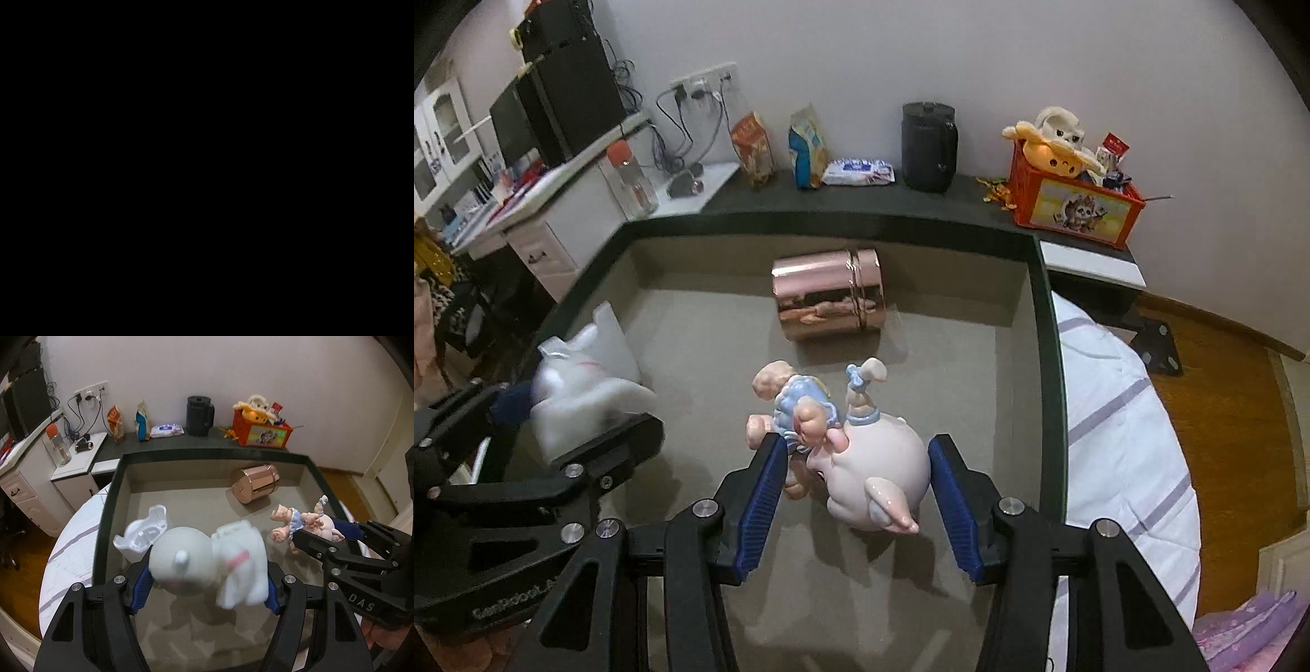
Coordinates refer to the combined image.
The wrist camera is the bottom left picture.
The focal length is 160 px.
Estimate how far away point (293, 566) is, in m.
0.160
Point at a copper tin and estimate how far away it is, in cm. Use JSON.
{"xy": [255, 487], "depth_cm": 18.0}
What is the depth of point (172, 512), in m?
0.192
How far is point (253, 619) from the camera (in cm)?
12.5
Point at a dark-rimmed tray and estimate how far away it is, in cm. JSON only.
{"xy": [109, 501], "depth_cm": 13.4}
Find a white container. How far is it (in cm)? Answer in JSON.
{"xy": [141, 535], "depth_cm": 11.8}
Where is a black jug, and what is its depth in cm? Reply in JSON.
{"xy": [199, 416], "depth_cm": 74.9}
